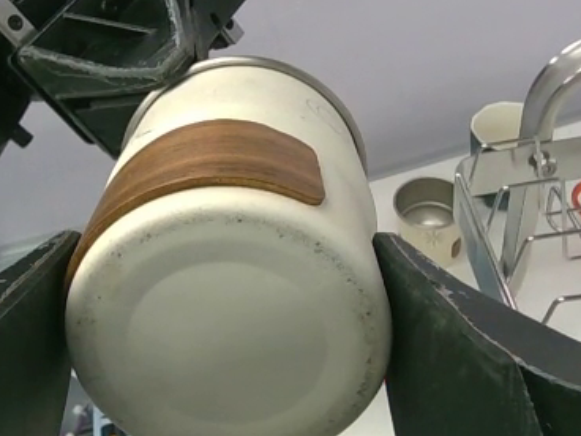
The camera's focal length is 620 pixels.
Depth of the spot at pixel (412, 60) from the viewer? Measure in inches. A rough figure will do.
Approx. 31 in
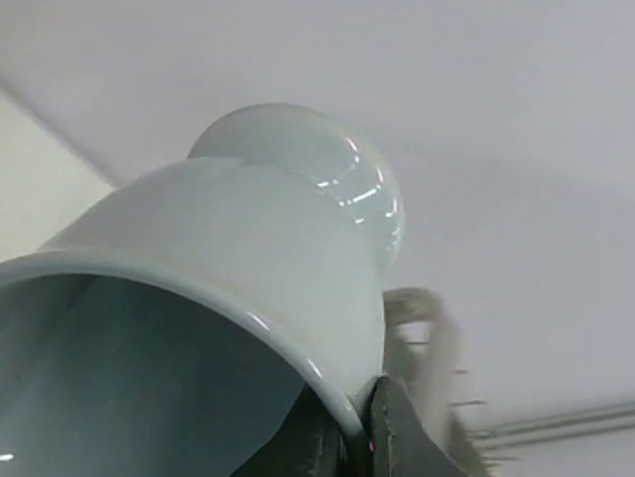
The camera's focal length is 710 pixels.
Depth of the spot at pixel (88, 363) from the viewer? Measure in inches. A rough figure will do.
Approx. 6 in
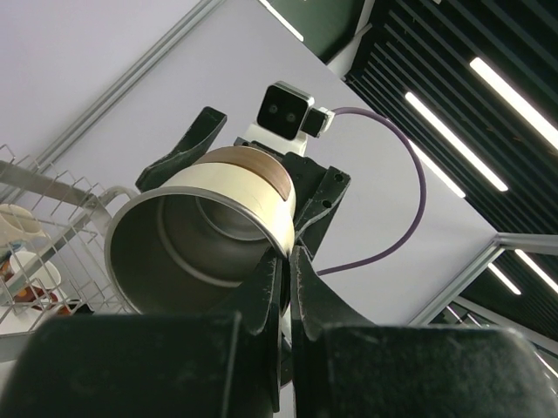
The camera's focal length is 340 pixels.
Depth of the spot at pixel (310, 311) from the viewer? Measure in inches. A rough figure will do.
Approx. 3 in
